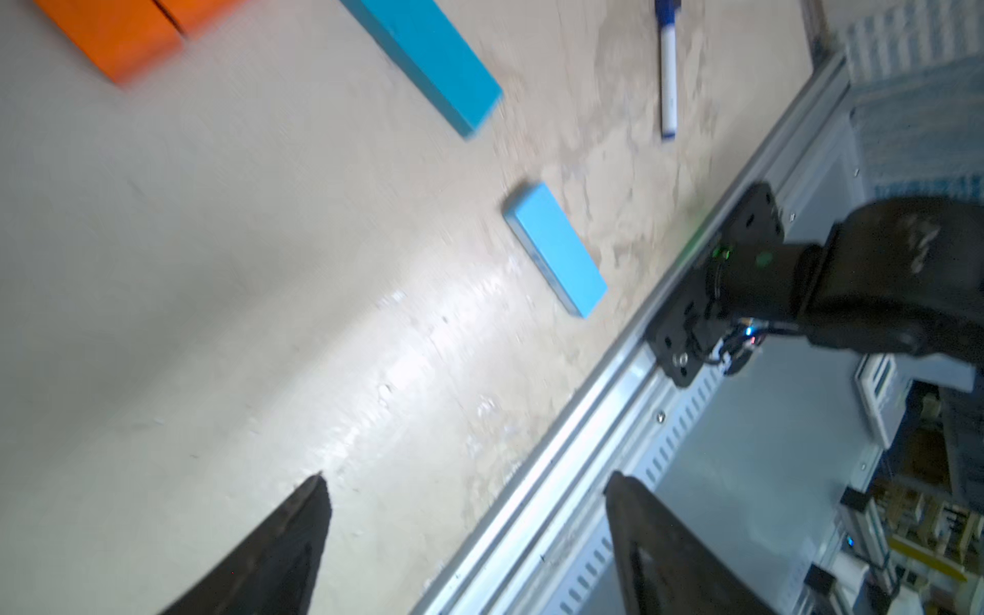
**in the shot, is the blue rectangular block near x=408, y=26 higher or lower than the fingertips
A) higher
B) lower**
A)

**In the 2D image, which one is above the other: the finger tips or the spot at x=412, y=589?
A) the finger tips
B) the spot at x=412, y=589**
A)

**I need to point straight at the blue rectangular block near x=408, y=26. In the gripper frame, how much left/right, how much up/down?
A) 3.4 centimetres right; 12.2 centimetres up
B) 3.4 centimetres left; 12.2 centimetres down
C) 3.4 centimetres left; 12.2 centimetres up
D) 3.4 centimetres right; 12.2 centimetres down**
C)

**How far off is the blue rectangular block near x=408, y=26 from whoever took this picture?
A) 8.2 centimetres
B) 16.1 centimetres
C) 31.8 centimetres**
B)

